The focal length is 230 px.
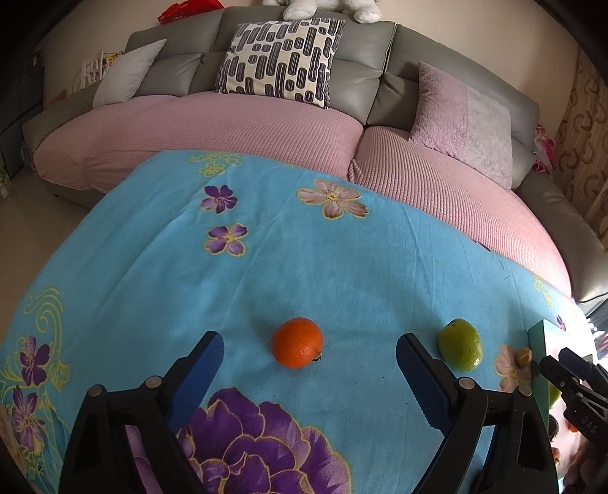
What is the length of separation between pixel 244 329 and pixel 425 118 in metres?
0.733

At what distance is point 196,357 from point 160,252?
5.84 inches

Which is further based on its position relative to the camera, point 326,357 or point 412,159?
point 412,159

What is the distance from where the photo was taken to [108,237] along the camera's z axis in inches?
6.94

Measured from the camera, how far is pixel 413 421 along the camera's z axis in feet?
0.452

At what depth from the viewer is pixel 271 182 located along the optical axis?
0.275 m

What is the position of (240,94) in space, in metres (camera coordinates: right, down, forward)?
(-0.211, -0.541, 0.559)

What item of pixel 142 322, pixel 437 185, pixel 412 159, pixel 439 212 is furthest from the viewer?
pixel 412 159

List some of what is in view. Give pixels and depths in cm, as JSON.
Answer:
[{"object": "grey sofa", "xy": [361, 76], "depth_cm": 62.4}, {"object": "orange", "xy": [297, 343], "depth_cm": 14.2}, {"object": "green fruit", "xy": [460, 344], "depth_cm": 16.0}, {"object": "blue flowered cloth", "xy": [304, 258], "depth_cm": 21.4}]

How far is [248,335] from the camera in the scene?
6.35 inches

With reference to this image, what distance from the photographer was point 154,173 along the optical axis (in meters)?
0.252

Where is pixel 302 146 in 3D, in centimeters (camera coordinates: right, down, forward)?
(-1.0, -22.7, 39.4)

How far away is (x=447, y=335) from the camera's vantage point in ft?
0.564

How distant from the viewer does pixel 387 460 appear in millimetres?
116

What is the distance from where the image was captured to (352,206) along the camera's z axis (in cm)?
28.2

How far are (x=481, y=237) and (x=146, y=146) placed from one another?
2.326 ft

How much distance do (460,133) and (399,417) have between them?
73.5 cm

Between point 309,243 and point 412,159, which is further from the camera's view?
point 412,159
